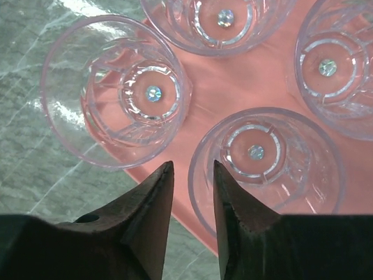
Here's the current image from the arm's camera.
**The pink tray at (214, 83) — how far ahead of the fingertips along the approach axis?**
9.8 centimetres.

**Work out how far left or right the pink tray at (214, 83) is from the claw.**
Right: 1.5 centimetres.

